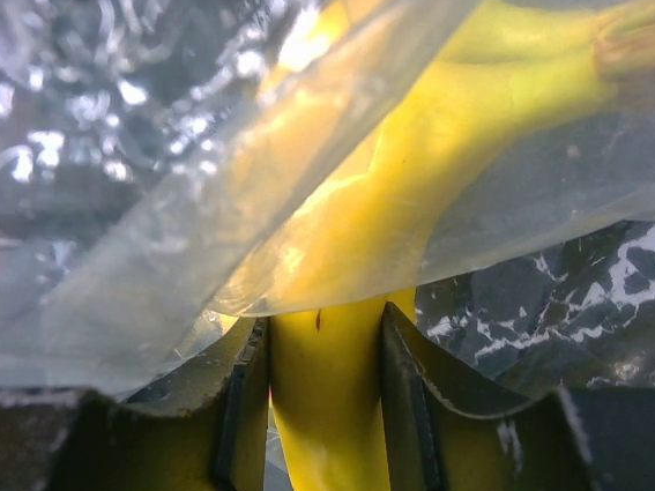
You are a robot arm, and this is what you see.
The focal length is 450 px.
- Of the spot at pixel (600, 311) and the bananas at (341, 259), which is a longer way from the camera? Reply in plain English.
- Farther: the spot at pixel (600, 311)
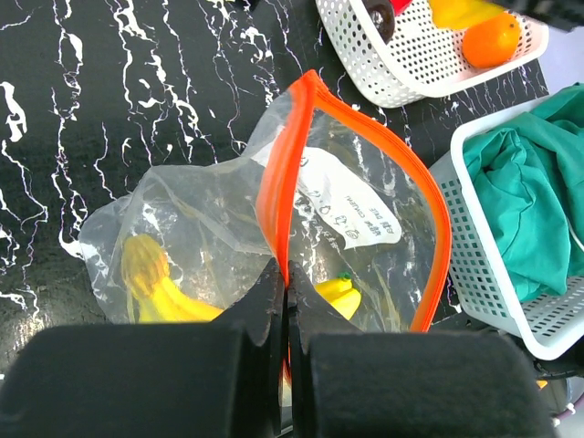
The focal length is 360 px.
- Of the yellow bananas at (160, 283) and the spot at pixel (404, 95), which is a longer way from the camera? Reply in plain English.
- Farther: the spot at pixel (404, 95)
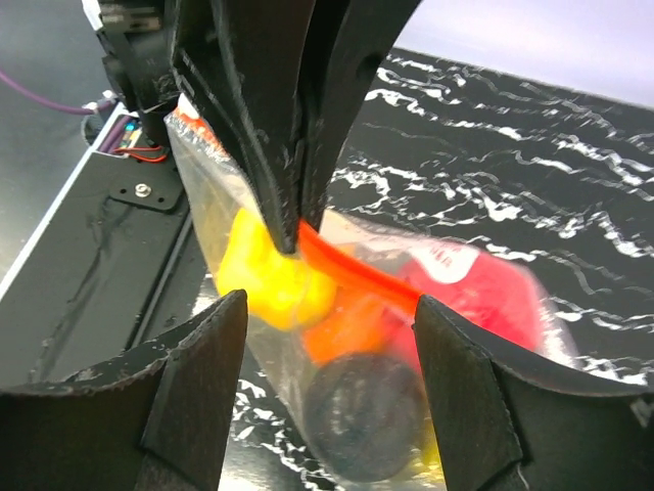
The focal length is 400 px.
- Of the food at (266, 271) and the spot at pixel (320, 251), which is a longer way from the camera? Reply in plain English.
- Farther: the food at (266, 271)
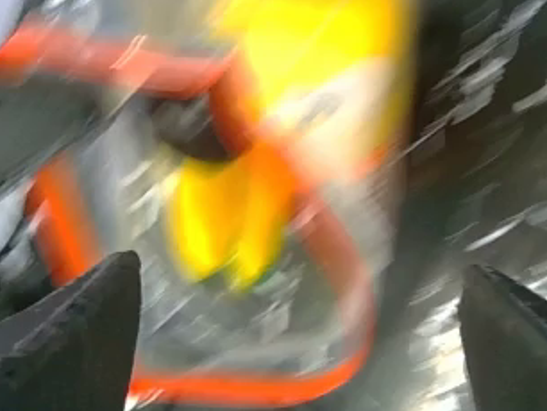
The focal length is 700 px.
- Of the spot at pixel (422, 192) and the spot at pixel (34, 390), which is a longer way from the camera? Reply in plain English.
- Farther: the spot at pixel (422, 192)
